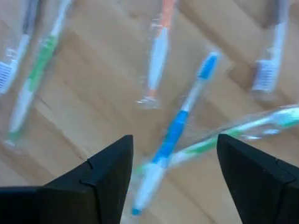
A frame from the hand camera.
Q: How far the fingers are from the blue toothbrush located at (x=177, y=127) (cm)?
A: roughly 9.4 cm
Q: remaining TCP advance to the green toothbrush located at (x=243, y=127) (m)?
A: It's 0.092 m.
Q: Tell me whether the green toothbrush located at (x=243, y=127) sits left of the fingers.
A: no
